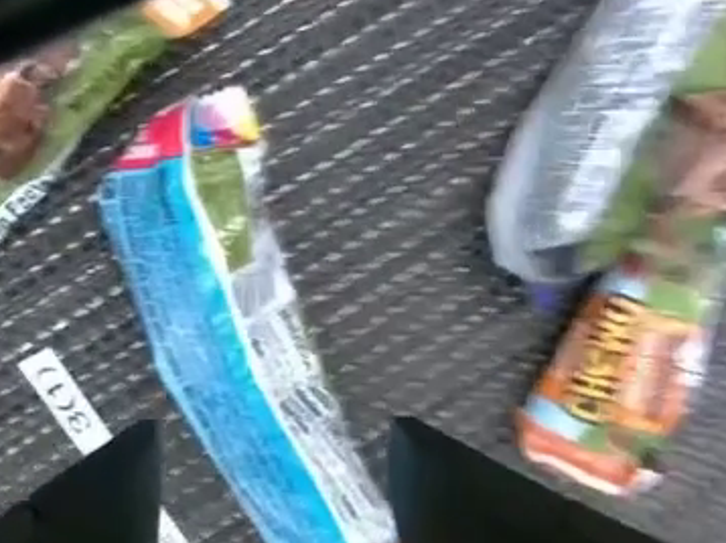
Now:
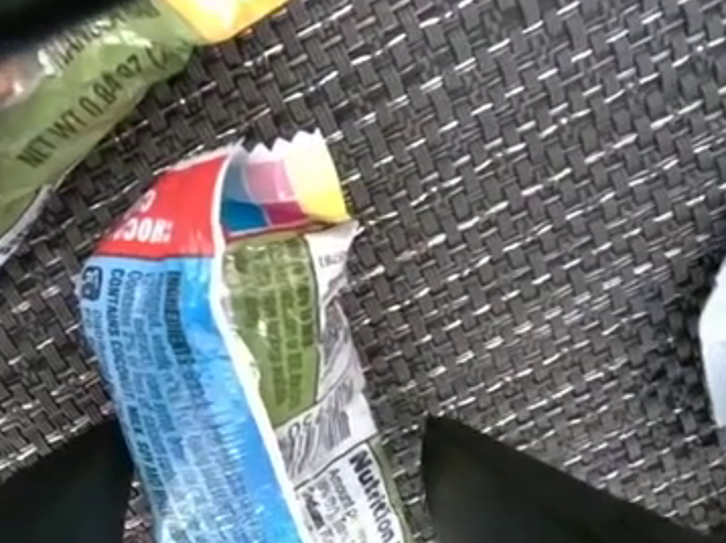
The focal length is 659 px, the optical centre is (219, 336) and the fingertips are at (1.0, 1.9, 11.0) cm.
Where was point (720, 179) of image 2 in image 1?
[497, 119]
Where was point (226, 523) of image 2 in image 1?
[199, 346]
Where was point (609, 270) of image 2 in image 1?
[436, 182]
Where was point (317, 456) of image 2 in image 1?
[256, 306]
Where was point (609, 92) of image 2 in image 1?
[421, 66]
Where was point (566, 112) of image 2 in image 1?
[396, 80]
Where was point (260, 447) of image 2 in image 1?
[220, 286]
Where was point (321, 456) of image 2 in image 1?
[259, 308]
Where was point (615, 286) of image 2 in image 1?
[441, 193]
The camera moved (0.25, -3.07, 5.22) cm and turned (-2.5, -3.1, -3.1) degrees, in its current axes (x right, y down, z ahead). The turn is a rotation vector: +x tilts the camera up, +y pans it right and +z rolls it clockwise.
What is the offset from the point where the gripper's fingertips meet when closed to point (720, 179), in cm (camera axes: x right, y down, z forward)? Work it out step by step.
Match in image 1: (497, 119)
Lens distortion: small
Corrected for the turn = (497, 119) rotated by (2.5, 3.1, 3.1) degrees = (557, 98)
Shift in x = 557 - 720 = -163 px
Pixels from centre = 557 - 219 = 338 px
Depth = (focal length * move right - pixels from centre * move ahead) / shift = (659 * 0.25 - 338 * 5.22) / (-163) = (164.75 - 1764.36) / (-163) = -1599.61 / (-163) = 9.8 cm
Right of the camera = (x - centre x) * depth / focal length = (720 - 219) * 9.8 / 659 = 7.5 cm
Down from the camera = (y - centre y) * depth / focal length = (179 - 336) * 9.8 / 659 = -2.3 cm
Offset = (right, down, depth) - fingertips = (7.5, -2.3, 9.8) - (1.0, 1.9, 11.0) = (6.5, -4.2, -1.2) cm
If I closed now, would that point be between the fingertips? no
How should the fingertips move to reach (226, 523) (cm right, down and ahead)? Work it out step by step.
Match in image 1: (199, 346)
Lens distortion: small
Corrected for the turn = (199, 346) rotated by (2.5, 3.1, 3.1) degrees = (235, 317)
Shift in y = 317 - 523 = -206 px
Pixels from centre = 317 - 336 = -19 px
Depth = (focal length * move down - pixels from centre * move ahead) / shift = (659 * (-3.07) - (-19) * 5.22) / (-206) = (-2023.13 - (-99.18)) / (-206) = -1923.95 / (-206) = 9.3 cm
Right of the camera = (x - centre x) * depth / focal length = (226 - 219) * 9.3 / 659 = 0.1 cm
Down from the camera = (y - centre y) * depth / focal length = (523 - 336) * 9.3 / 659 = 2.6 cm
Offset = (right, down, depth) - fingertips = (0.1, 2.6, 9.3) - (1.0, 1.9, 11.0) = (-0.9, 0.7, -1.7) cm
If I closed now, would that point be between the fingertips? yes
